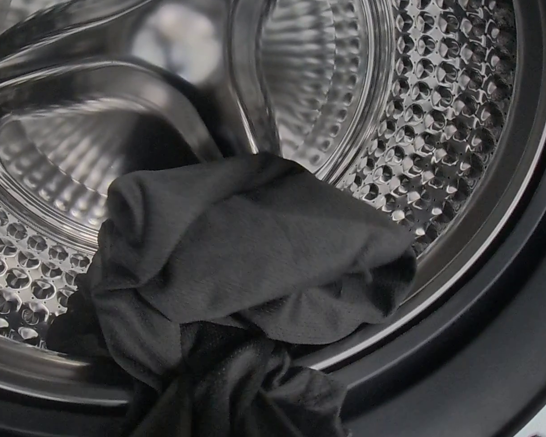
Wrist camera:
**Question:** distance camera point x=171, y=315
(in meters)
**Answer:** Roughly 0.06 m from the viewpoint.

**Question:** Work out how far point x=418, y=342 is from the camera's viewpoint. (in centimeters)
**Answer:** Maybe 10 cm.

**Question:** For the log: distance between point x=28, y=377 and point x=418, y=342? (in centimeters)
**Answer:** Somewhere around 17 cm.

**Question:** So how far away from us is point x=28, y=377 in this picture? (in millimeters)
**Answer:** Roughly 43 mm.

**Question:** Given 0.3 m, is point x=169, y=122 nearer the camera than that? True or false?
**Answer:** true

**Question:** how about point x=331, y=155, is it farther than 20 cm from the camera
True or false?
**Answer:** true

